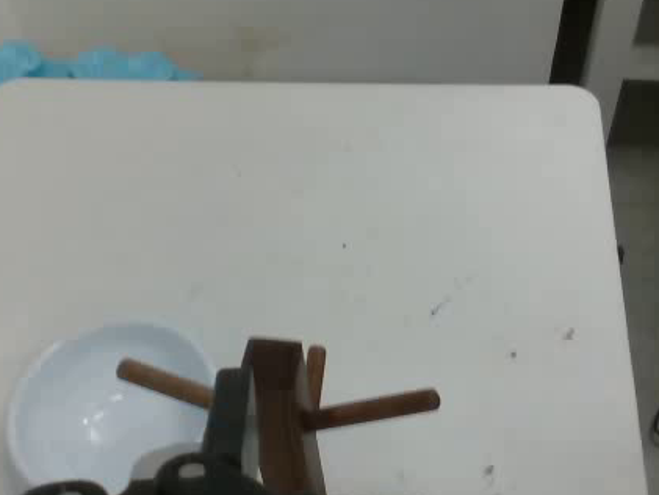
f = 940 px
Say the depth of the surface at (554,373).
The depth is 0.739 m.
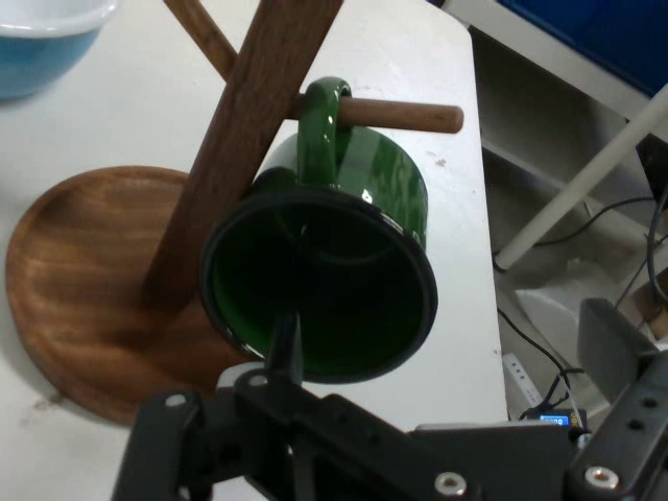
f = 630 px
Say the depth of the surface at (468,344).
The depth is 0.420 m.
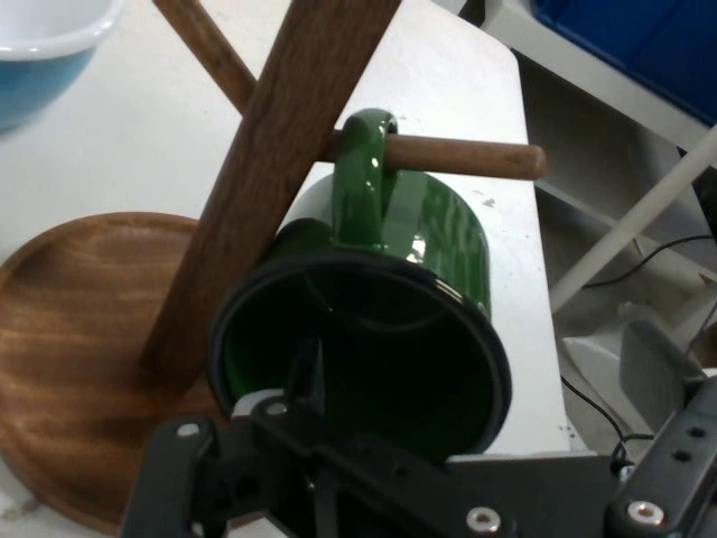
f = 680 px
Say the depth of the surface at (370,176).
The depth is 0.190 m.
